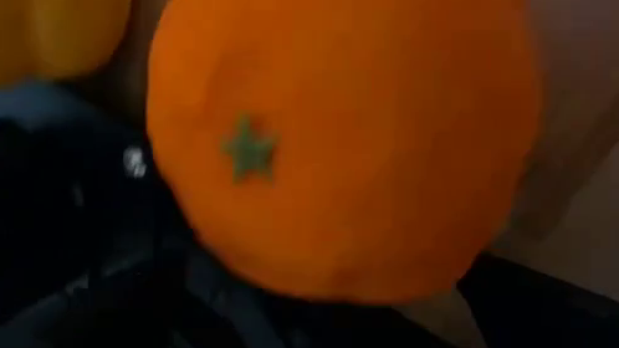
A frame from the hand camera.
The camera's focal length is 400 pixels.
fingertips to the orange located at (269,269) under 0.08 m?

yes

